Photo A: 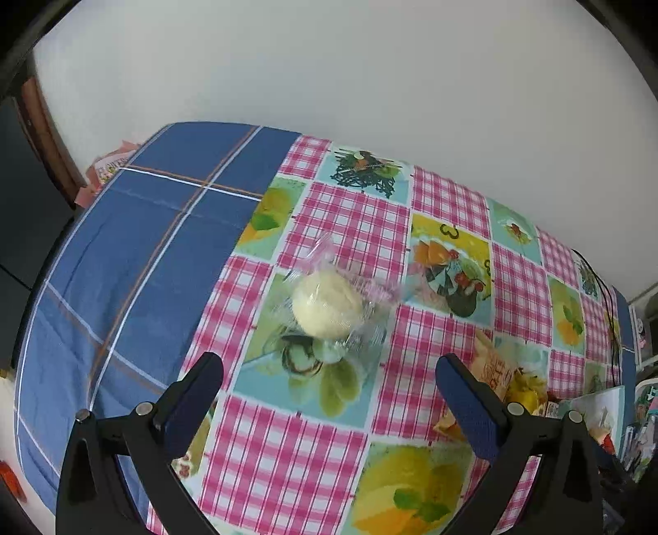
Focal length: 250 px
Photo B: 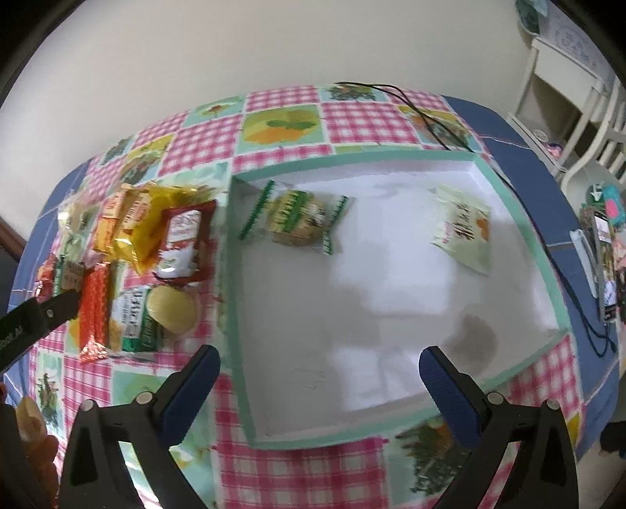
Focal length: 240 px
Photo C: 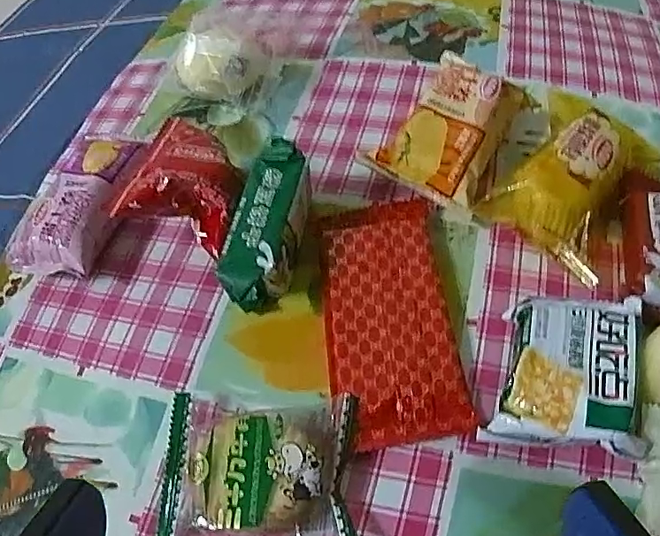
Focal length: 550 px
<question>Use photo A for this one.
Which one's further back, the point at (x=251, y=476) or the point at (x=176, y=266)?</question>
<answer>The point at (x=176, y=266)</answer>
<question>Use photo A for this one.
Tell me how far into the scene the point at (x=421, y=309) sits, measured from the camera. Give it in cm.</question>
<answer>Around 23.6 cm</answer>
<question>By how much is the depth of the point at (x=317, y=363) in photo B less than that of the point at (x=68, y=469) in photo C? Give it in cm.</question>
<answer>5.8 cm</answer>
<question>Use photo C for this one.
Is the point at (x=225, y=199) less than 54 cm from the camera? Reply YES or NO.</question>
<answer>YES</answer>
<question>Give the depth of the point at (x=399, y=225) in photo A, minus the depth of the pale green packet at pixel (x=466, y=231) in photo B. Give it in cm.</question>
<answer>9.5 cm</answer>
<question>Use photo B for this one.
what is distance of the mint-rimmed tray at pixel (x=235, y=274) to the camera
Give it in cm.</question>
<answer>Around 18.5 cm</answer>
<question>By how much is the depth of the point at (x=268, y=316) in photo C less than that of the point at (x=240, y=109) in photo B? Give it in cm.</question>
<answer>6.3 cm</answer>
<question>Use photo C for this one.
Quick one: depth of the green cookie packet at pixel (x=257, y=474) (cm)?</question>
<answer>Around 19.3 cm</answer>
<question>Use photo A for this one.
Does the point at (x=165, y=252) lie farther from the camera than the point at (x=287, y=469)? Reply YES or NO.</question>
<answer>YES</answer>
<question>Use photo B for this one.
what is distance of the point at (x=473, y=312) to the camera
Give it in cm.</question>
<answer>Around 17.2 cm</answer>
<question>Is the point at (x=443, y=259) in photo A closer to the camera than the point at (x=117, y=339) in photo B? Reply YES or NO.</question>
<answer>NO</answer>
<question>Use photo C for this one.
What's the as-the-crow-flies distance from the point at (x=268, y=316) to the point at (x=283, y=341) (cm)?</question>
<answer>Around 1.6 cm</answer>
